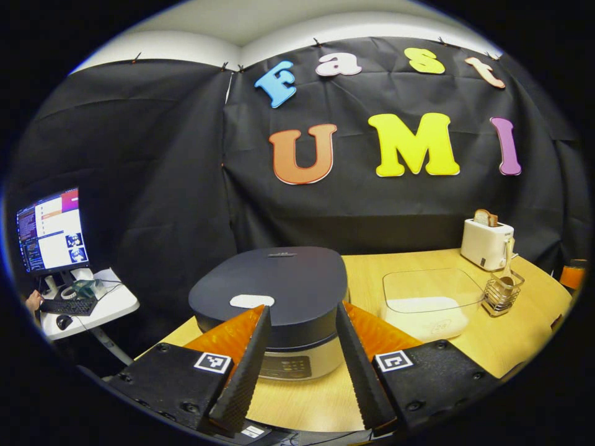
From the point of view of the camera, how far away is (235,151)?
85.1cm

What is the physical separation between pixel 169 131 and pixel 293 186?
67.2 centimetres

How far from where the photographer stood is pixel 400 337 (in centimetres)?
7.7

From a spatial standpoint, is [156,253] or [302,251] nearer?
[302,251]

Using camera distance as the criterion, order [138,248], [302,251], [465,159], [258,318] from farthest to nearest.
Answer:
[138,248]
[465,159]
[302,251]
[258,318]

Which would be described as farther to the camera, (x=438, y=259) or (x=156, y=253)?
(x=156, y=253)

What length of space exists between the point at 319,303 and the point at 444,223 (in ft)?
2.27

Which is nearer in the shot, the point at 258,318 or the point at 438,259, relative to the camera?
the point at 258,318

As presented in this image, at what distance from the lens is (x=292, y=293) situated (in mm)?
186

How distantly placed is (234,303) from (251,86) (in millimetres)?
1158

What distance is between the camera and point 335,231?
2.490 feet

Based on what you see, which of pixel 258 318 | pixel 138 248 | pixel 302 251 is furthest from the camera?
pixel 138 248

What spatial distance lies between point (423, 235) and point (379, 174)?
1.035 ft

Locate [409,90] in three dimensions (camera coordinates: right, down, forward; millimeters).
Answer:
(431, -598, 508)

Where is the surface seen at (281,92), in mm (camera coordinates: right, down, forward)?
(-88, -718, 755)

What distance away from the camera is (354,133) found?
2.154ft

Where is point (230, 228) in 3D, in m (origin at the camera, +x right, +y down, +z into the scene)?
(-0.334, 0.033, 0.945)

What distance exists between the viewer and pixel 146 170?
642 mm

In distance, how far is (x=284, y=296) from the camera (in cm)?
18.2

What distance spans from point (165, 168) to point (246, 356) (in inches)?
36.30

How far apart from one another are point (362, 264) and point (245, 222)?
0.57 m

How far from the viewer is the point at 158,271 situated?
714mm

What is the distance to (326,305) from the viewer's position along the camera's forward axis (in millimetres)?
158
